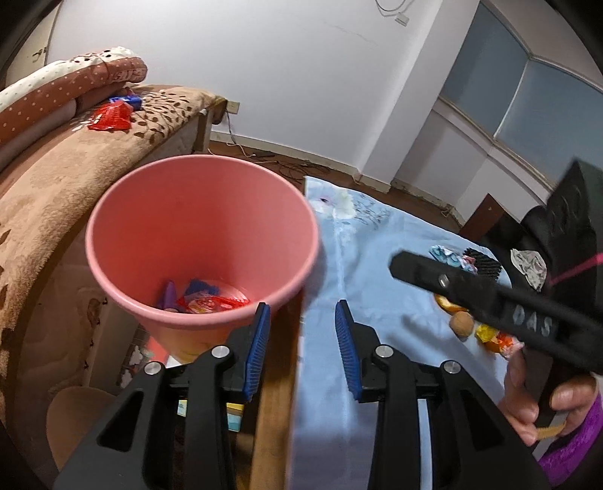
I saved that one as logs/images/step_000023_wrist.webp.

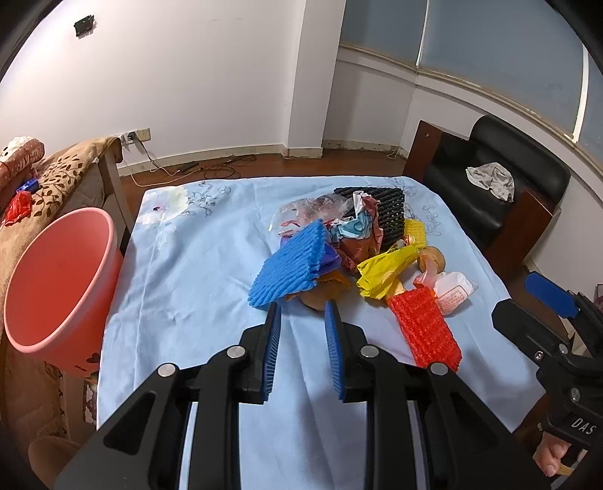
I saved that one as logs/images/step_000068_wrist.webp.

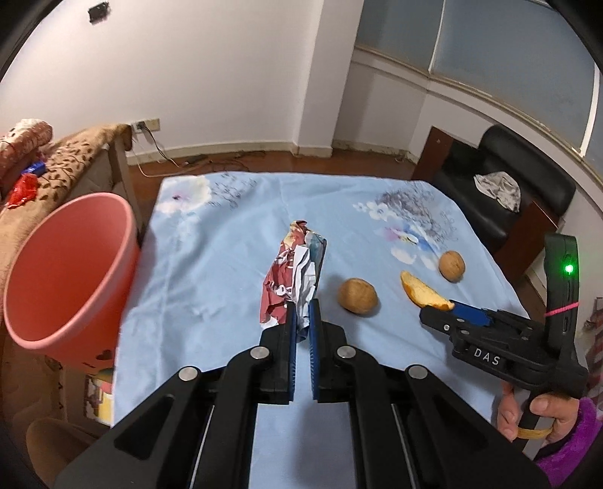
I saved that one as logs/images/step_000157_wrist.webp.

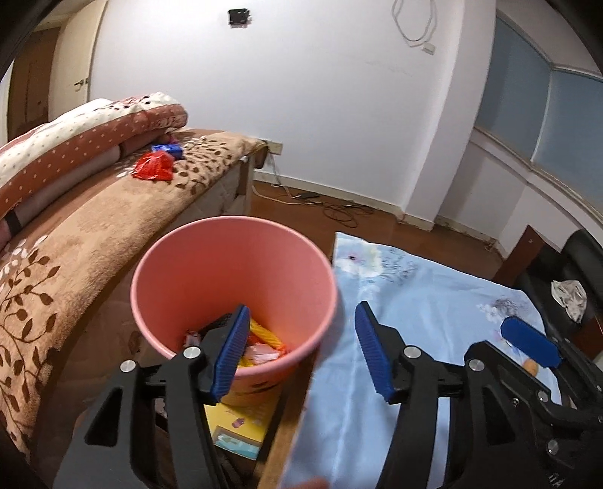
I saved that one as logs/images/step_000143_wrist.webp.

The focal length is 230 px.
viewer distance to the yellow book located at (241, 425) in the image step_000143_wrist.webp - 28.0 cm
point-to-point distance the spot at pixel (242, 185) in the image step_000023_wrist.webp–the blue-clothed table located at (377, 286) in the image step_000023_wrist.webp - 20.3 cm
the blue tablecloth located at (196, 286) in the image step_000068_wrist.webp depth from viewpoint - 21.4 cm
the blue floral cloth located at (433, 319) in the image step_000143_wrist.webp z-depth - 28.0 cm
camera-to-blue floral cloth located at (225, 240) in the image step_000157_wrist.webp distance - 24.8 cm
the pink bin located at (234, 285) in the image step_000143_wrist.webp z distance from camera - 35.4 cm
